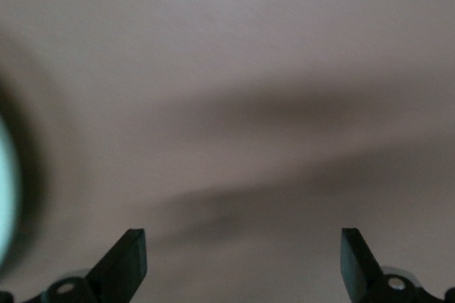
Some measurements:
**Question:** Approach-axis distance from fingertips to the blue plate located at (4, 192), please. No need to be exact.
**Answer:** Roughly 0.03 m

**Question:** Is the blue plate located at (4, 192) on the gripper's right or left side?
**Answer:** Left

